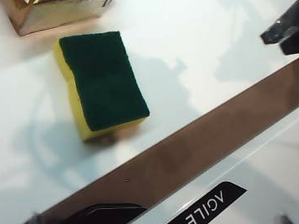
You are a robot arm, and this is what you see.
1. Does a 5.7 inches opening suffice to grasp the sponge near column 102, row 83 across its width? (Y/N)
Y.
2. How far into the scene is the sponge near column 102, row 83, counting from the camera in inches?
15.3 inches.
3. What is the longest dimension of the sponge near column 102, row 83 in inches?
4.1 inches.
